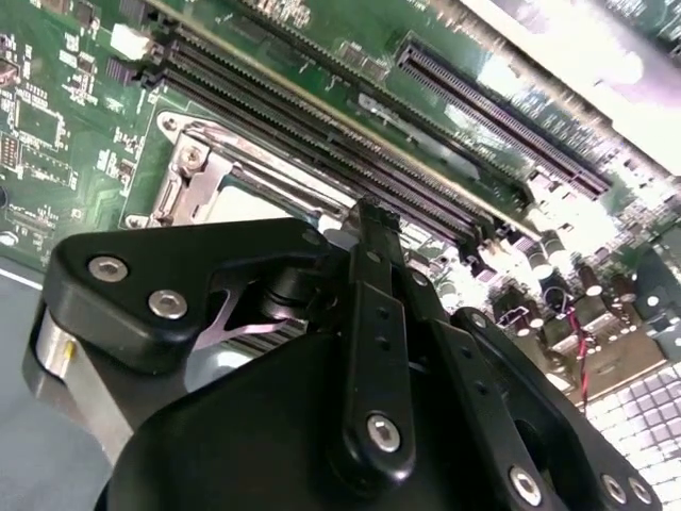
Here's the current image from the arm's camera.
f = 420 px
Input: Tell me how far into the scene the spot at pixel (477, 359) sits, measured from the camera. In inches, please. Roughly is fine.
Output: 4 in
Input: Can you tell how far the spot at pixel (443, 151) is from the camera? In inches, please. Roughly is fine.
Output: 5 in
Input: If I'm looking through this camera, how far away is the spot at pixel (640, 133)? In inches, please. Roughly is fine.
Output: 3 in
